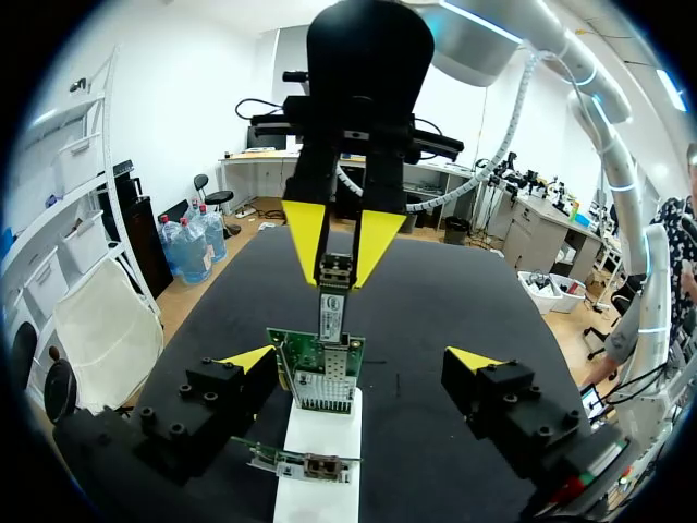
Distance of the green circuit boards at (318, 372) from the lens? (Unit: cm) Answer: About 15.9 centimetres
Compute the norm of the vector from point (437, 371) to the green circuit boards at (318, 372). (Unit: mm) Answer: About 196 millimetres
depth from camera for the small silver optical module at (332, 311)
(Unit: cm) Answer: About 12.3 centimetres
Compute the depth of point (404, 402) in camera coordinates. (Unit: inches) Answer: About 9.5 inches
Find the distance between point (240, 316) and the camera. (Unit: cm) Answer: About 32.8 centimetres
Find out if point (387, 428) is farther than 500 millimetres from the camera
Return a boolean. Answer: False
